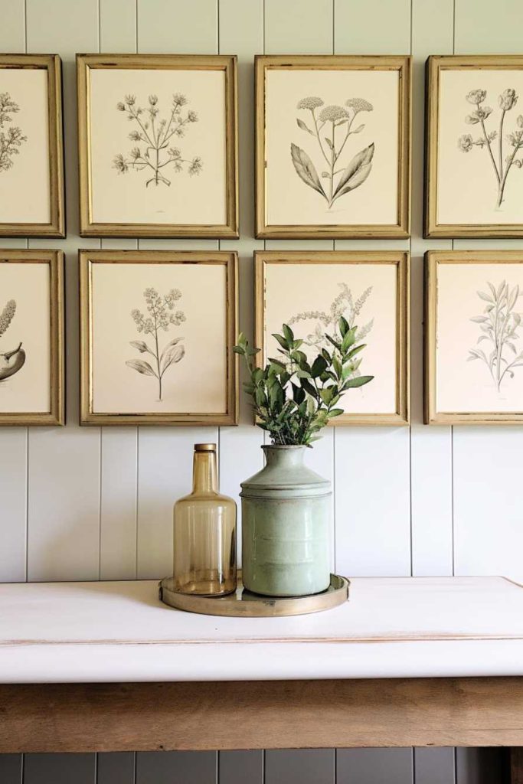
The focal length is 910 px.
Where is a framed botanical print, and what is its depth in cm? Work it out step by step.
Location: (157, 145)
Edge pixels: (151, 56), (165, 236)
Apparent size = √((165 − 151)² + (236 − 56)²) = 181 px
Actual size ≈ 38.1 cm
Distance from the camera = focal length × actual size / apparent size = 910 × 38.1 / 181 = 191.6 cm
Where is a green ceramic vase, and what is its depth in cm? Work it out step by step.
Location: (286, 526)
Edge pixels: (286, 446), (286, 595)
Apparent size = 595 − 446 = 149 px
Actual size ≈ 26.9 cm
Distance from the camera = focal length × actual size / apparent size = 910 × 26.9 / 149 = 164.3 cm
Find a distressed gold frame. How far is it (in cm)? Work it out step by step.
Location: (230, 143)
Edge pixels: (151, 54), (164, 236)
Apparent size = √((164 − 151)² + (236 − 54)²) = 182 px
Actual size ≈ 38.3 cm
Distance from the camera = focal length × actual size / apparent size = 910 × 38.3 / 182 = 191.5 cm
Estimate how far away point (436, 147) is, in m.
1.931
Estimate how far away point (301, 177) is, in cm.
192.2
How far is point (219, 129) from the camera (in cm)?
191.3
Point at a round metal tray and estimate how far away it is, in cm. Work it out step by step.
Location: (256, 601)
Edge pixels: (161, 599), (348, 598)
Apparent size = √((348 − 161)² + (599 − 598)²) = 187 px
Actual size ≈ 33.1 cm
Distance from the camera = focal length × actual size / apparent size = 910 × 33.1 / 187 = 161.1 cm
